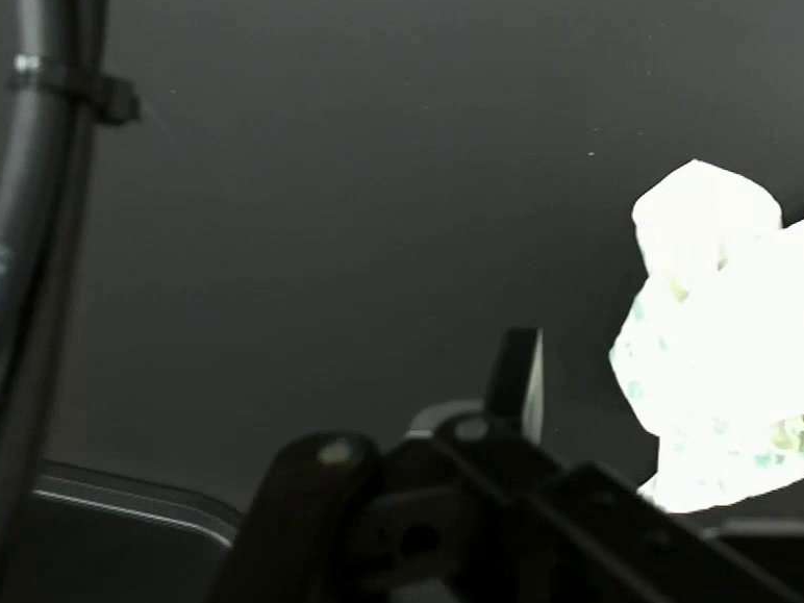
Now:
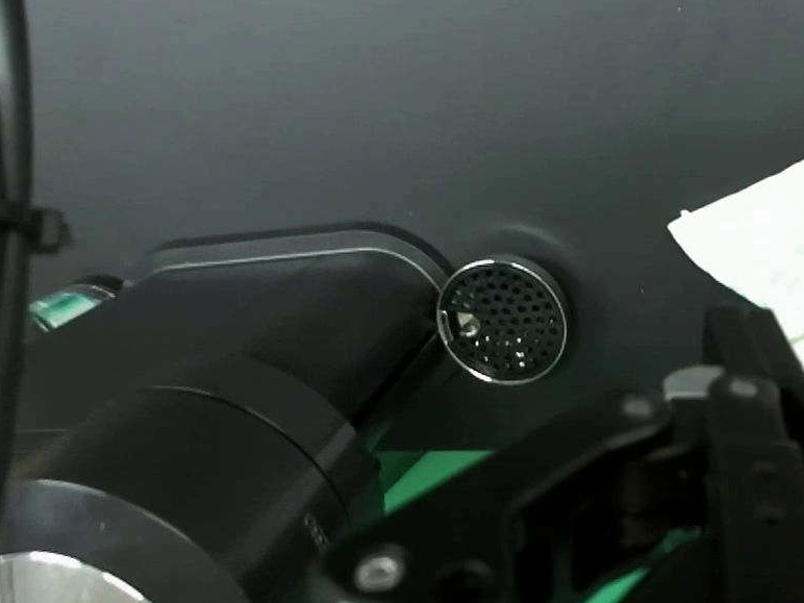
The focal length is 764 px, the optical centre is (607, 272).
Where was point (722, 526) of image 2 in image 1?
on the gripper
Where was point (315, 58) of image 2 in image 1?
[196, 347]
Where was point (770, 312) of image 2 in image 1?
moved
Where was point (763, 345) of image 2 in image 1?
on the gripper
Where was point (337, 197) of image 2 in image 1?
[183, 465]
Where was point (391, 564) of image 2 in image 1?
on the gripper
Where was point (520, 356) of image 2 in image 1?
out of view
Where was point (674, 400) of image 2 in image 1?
on the gripper
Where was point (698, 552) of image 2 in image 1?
on the gripper
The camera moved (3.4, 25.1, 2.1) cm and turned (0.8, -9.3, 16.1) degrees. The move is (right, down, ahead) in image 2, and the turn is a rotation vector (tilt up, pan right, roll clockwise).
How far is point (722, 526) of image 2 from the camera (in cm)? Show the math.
Match in image 1: it moves with the camera, so can't triangulate
Depth by eye ~ 8.7 cm
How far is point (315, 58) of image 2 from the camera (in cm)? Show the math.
Match in image 1: (196, 347)
Lens distortion: small
Without the rotation = (196, 347) rotated by (-0.8, 9.3, -16.1) degrees = (377, 440)
Disparity in y = 440 - 58 = 382 px
Pixels from centre = 440 - 272 = 168 px
Depth = (focal length * move down - pixels from centre * move ahead) / disparity = (764 * 25.1 - 168 * 2.1) / 382 = (19176.4 - 352.8) / 382 = 18823.6 / 382 = 49.3 cm
